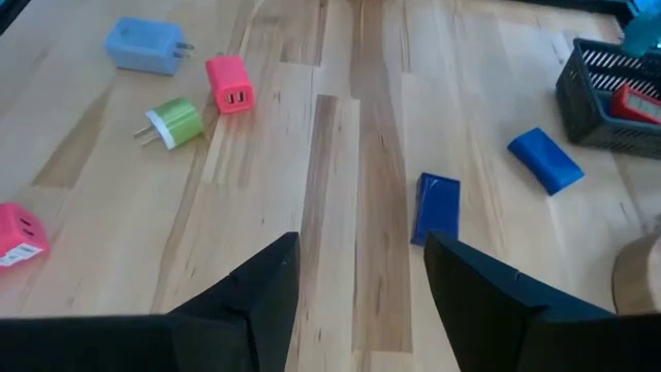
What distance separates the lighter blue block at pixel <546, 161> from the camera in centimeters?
30.8 cm

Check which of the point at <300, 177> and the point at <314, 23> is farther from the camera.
The point at <314, 23>

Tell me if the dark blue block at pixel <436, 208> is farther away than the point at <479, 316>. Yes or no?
Yes

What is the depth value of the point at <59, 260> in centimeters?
23.4 cm

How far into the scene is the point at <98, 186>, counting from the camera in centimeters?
26.4 cm

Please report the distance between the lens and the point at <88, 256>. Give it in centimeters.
23.8 cm

